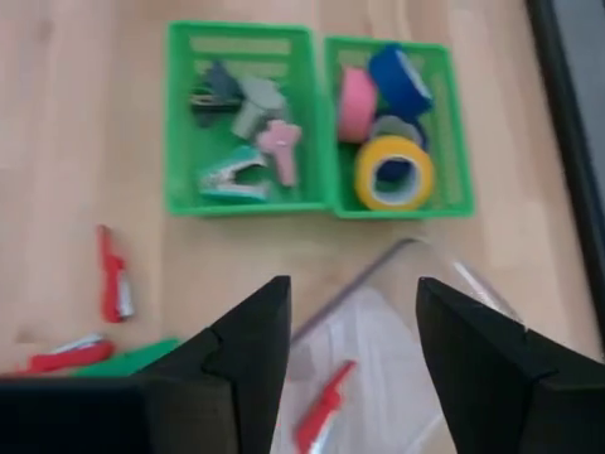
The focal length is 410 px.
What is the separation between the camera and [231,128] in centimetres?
34.8

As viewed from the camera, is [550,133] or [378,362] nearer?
[378,362]

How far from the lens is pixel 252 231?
1.103 feet

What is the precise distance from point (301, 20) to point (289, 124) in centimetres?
13.0

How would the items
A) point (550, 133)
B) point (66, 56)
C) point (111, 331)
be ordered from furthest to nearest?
point (550, 133)
point (66, 56)
point (111, 331)

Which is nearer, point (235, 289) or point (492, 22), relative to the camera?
point (235, 289)

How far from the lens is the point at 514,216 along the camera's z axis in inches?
15.06

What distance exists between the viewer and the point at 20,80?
0.336m

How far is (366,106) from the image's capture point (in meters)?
0.317

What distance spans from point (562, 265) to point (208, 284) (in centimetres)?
32.9

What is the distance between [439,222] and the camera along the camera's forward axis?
366 millimetres

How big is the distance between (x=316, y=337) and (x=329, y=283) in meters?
0.044

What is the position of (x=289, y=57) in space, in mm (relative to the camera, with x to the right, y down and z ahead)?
(-11, -143, 344)

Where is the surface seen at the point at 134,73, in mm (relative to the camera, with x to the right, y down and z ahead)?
(-143, -130, 353)

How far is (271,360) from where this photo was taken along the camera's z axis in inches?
3.18

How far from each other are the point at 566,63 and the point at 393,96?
23.6 centimetres

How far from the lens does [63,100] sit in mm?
338

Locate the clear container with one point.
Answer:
(374,339)
